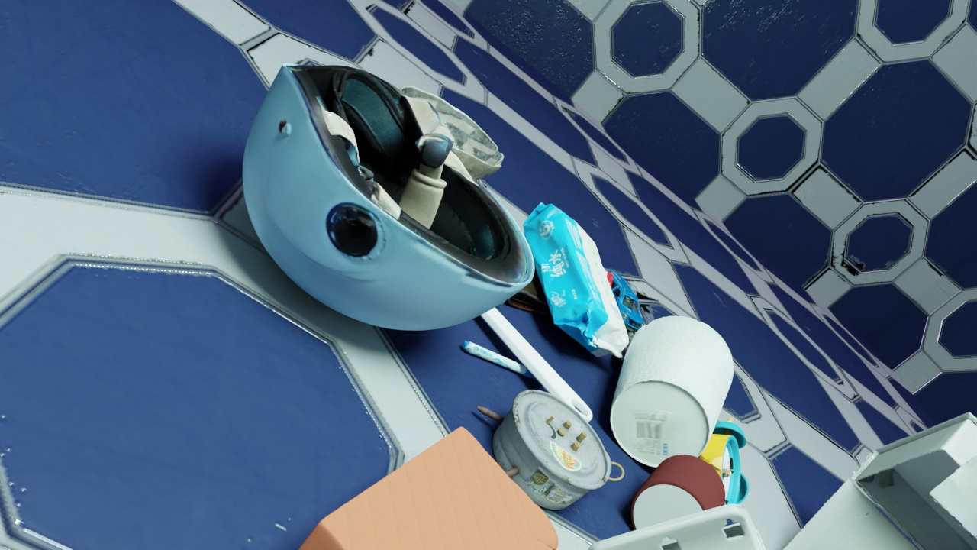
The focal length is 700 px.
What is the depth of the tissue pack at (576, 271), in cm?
89.5
